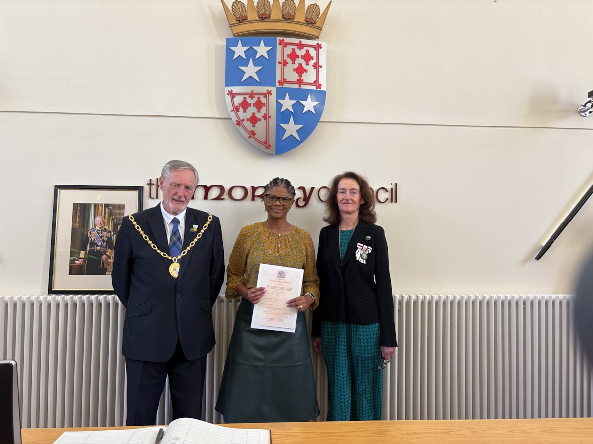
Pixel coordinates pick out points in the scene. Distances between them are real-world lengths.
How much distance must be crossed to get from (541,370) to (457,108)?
2.02 metres

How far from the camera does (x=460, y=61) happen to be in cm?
289

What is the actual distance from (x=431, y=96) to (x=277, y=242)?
5.42 ft

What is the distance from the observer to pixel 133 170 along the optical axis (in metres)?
2.68

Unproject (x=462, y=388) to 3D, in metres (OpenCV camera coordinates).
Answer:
(1.19, 1.19, 2.72)

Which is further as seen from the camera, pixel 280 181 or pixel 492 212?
pixel 492 212

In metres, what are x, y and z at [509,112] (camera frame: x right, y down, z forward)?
(1.63, -0.84, 2.91)

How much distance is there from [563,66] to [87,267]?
12.5 feet

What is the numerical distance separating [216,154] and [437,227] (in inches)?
67.7

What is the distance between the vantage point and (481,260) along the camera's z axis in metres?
2.88

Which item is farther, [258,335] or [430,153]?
[430,153]

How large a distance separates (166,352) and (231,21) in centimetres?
220

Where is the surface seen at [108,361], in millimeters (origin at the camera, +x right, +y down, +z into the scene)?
(-1249, 931, 2525)

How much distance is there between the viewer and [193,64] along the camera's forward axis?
107 inches

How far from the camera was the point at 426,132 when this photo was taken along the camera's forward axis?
9.37 feet

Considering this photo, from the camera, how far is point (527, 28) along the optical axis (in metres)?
2.93

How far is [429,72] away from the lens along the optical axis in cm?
287

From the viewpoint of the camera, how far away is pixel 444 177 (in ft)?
9.40

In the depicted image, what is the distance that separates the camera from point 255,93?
8.70 ft

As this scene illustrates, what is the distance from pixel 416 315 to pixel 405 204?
81 cm
